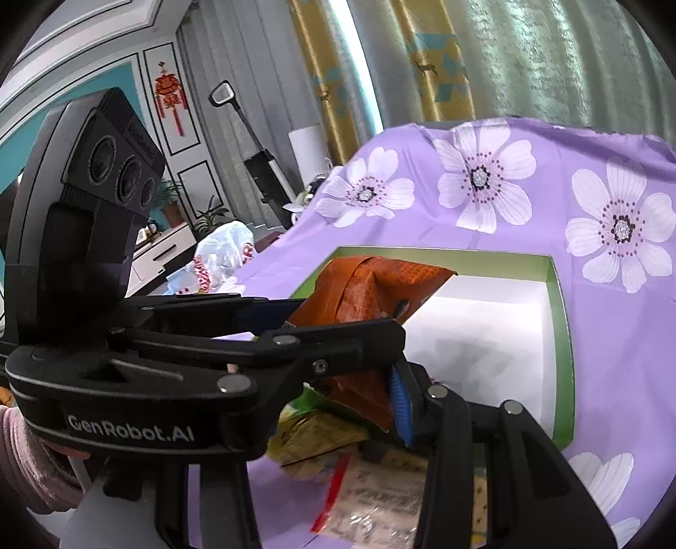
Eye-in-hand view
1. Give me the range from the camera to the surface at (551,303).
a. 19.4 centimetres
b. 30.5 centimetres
a
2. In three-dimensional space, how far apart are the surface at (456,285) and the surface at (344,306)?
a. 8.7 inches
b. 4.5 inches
a
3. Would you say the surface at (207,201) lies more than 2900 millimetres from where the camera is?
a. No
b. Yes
a
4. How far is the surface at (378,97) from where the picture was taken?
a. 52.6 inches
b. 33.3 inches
b
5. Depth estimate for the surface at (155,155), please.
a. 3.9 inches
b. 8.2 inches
a
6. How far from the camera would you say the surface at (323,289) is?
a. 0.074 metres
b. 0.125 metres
b
